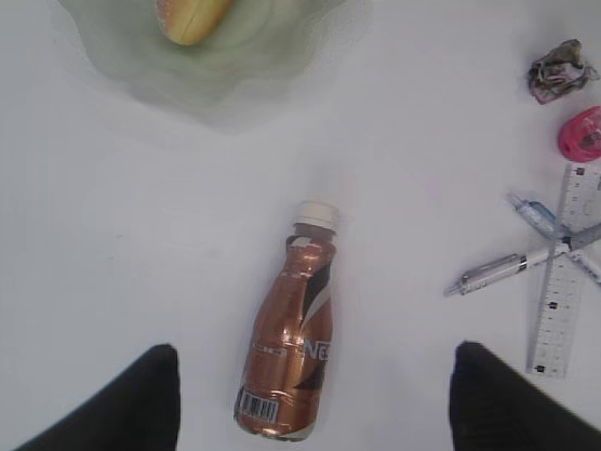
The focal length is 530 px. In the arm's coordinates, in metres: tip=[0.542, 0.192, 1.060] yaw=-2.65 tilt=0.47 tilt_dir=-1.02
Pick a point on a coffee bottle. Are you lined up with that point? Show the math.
Coffee bottle: pixel (288, 350)
Going straight down, the gripper lands at: (319, 322)
Error right in the image ≈ -0.021 m
Error up in the image ≈ -0.018 m
Image right, in the arm's axes = (cos(yaw), sin(yaw)) = (cos(-2.65), sin(-2.65)) = (-0.882, -0.472)
Image up, in the arm's axes = (-sin(yaw), cos(yaw)) = (0.472, -0.882)
Move = error right × image right + error up × image up = -0.021 × (-0.882, -0.472) + (-0.018) × (0.472, -0.882) = (0.010, 0.026) m
New position = tip + move = (0.542, 0.192) + (0.010, 0.026) = (0.552, 0.218) m
Length of the move = √(0.010² + 0.026²) = 0.028 m
Lined up (within 0.02 m)? 0.028 ≥ 0.02, so no
